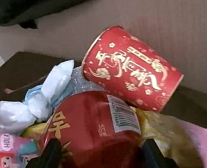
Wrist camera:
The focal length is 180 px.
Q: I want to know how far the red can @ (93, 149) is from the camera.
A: 0.101m
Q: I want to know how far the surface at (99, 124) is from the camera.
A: 0.112m
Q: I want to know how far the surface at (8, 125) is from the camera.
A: 0.167m
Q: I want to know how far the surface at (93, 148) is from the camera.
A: 0.101m
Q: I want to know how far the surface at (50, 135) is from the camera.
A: 0.118m
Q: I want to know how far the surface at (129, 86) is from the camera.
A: 0.150m
